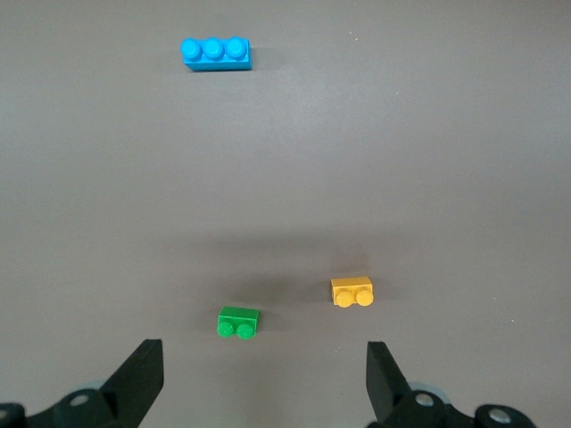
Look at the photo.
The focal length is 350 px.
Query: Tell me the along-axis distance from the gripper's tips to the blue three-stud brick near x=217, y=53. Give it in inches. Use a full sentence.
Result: The forward offset of the blue three-stud brick near x=217, y=53 from the gripper's fingertips along the gripper's axis is 13.3 inches.
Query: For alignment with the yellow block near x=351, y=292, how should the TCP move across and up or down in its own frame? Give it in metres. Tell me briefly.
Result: Go 0.110 metres to the right and 0.087 metres down.
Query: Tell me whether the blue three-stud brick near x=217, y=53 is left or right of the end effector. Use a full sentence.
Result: Horizontally, the blue three-stud brick near x=217, y=53 is offset from the gripper to the left.
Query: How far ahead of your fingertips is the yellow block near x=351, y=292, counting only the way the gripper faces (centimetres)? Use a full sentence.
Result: The gripper's remaining advance to be level with the yellow block near x=351, y=292 is 37.3 centimetres.
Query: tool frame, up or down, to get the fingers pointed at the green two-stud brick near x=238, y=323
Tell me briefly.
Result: Go down.
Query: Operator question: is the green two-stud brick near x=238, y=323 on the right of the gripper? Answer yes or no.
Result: No
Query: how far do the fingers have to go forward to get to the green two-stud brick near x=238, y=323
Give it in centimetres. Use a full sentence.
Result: To be level with the green two-stud brick near x=238, y=323, the gripper must still advance 37.9 centimetres.
